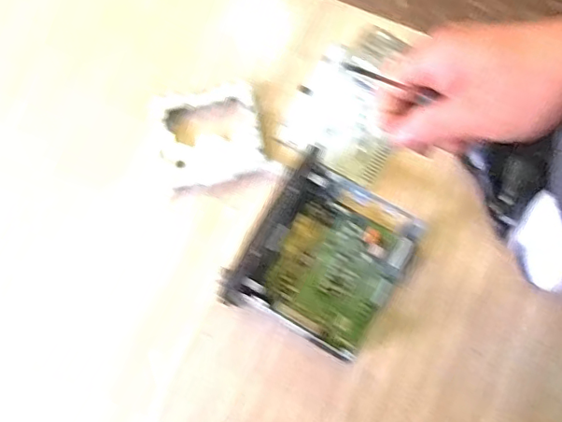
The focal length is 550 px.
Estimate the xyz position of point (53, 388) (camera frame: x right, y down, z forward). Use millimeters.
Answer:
(-301, 236, 723)

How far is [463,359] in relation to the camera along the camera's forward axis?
0.691 metres

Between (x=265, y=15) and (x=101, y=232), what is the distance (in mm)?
411

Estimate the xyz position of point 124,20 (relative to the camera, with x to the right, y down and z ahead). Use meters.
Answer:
(-0.241, -0.294, 0.840)

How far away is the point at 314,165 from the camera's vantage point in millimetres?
648

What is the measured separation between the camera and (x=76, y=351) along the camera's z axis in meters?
0.742

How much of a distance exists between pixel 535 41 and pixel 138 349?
602mm

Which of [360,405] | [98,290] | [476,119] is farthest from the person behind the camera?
[98,290]

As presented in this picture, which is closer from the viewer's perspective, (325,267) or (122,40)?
(325,267)

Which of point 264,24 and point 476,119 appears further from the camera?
point 264,24

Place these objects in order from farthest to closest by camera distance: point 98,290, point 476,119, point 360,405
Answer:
point 98,290 > point 360,405 > point 476,119

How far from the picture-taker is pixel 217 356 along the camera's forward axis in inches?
27.42

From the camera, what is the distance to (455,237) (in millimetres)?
720

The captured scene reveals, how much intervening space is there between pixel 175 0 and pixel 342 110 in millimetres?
308

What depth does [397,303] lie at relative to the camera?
702 mm

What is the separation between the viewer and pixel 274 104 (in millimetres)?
793

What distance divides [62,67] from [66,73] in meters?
0.010

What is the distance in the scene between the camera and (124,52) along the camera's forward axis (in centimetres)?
84.5

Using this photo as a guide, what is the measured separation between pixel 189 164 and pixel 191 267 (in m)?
0.140

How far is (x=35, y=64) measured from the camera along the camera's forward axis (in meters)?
0.838

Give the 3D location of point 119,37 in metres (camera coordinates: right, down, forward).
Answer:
(-0.250, -0.267, 0.843)

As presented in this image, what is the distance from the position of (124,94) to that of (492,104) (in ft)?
2.186
